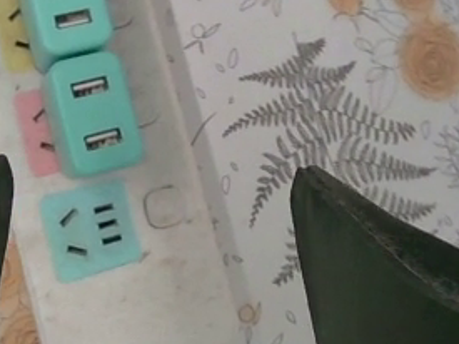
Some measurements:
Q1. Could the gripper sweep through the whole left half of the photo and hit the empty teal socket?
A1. yes

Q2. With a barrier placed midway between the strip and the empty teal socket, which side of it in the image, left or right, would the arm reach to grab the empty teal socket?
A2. left

